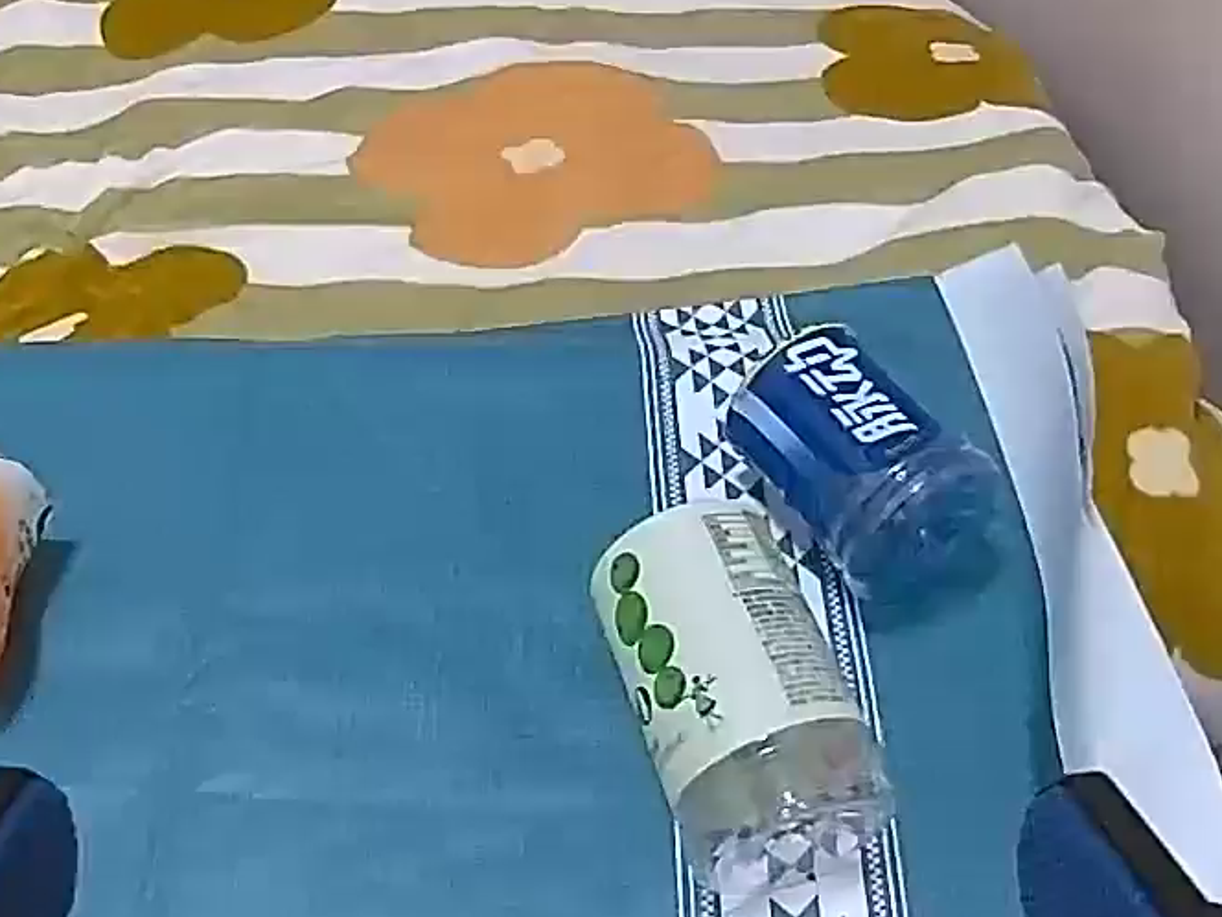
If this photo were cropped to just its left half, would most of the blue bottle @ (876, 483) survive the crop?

No.

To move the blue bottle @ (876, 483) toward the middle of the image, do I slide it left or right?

Left.

